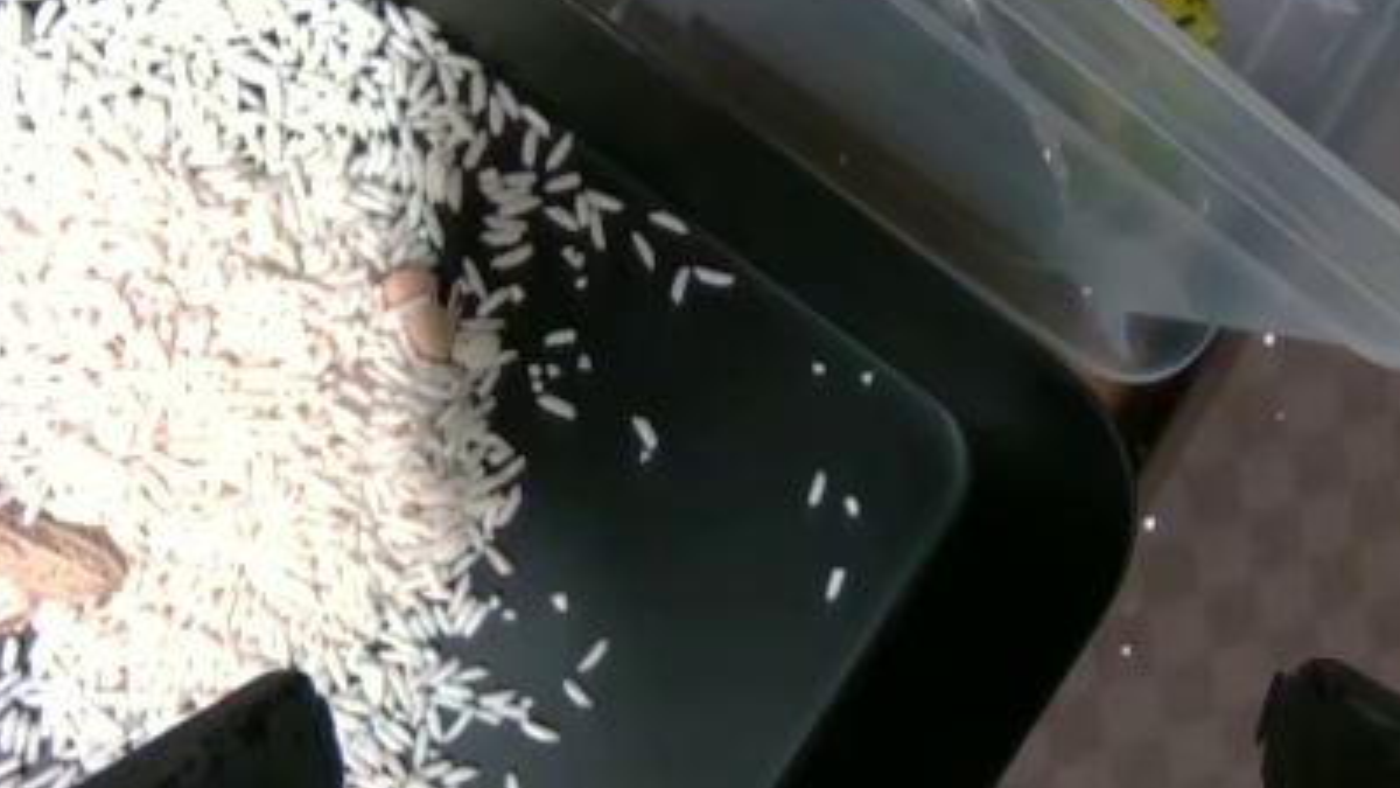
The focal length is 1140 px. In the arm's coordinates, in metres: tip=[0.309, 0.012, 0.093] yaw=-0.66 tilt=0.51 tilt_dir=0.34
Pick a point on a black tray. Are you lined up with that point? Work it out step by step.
Black tray: pixel (803, 730)
Where the gripper would land: (614, 507)
Error right in the image ≈ 0.033 m
Error up in the image ≈ -0.041 m
Image right, in the arm's axes = (cos(yaw), sin(yaw)) = (cos(-0.66), sin(-0.66)) = (0.790, -0.613)
Image up, in the arm's axes = (-sin(yaw), cos(yaw)) = (0.613, 0.790)
Move = error right * image right + error up * image up = 0.033 * (0.790, -0.613) + (-0.041) * (0.613, 0.790) = (0.001, -0.053) m
New position = tip + move = (0.309, 0.012) + (0.001, -0.053) = (0.310, -0.041) m
Length of the move = sqrt(0.001^2 + (-0.053)^2) = 0.053 m
Lined up (within 0.02 m)? 0.053 >= 0.02, so no
